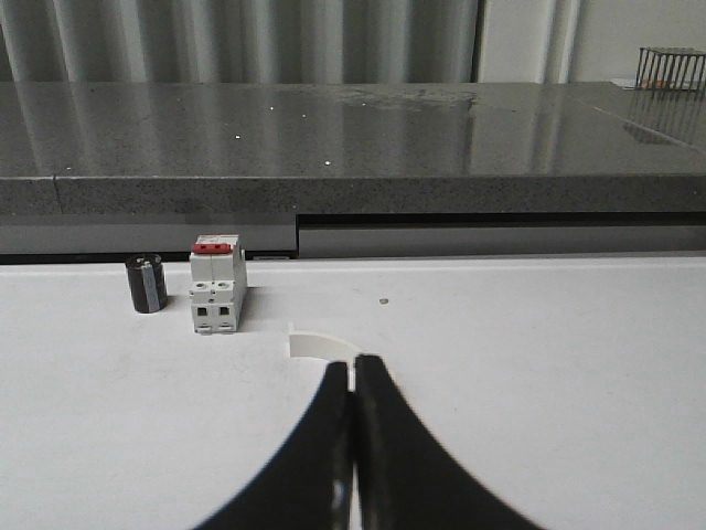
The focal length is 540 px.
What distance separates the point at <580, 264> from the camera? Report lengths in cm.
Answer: 57.4
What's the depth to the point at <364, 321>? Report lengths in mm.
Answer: 474
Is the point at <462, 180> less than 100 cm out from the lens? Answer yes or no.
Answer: Yes
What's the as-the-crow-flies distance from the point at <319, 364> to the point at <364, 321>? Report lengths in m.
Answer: 0.070
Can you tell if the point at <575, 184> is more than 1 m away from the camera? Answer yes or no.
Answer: No
